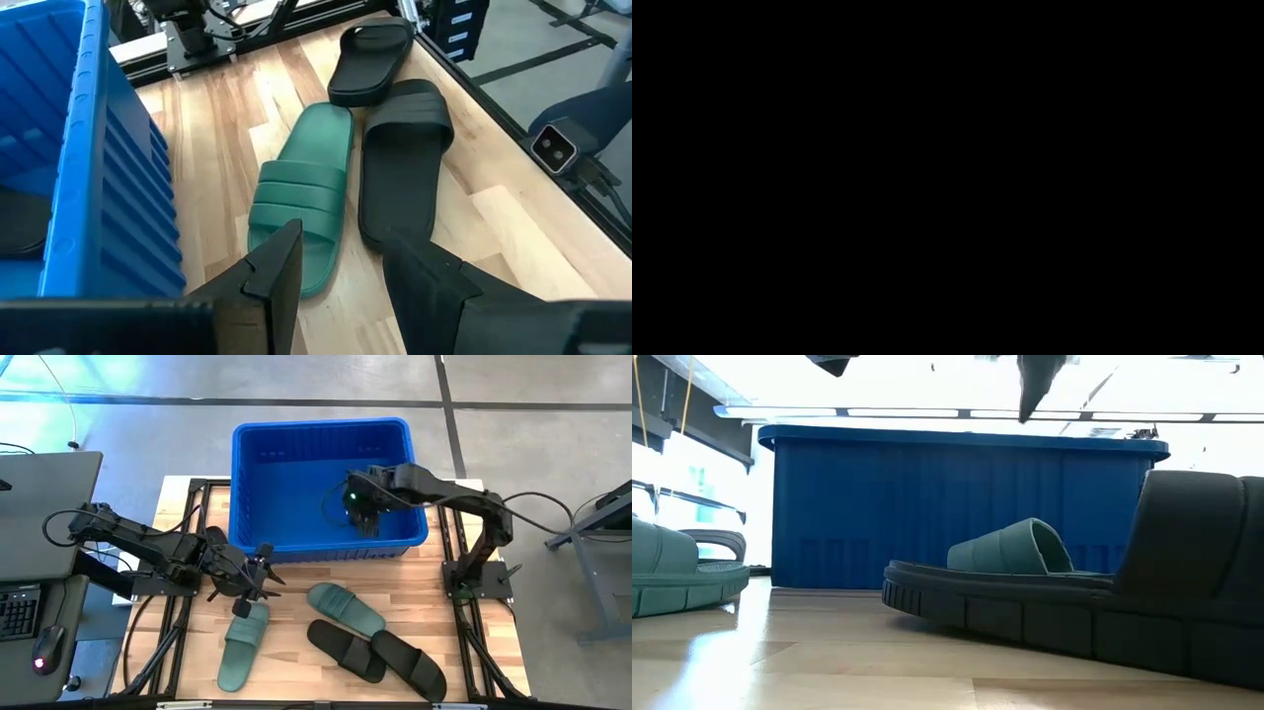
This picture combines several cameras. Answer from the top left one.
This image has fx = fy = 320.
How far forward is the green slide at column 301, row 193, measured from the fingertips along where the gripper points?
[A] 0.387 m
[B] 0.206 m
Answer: B
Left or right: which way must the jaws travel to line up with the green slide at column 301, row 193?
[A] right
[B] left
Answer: B
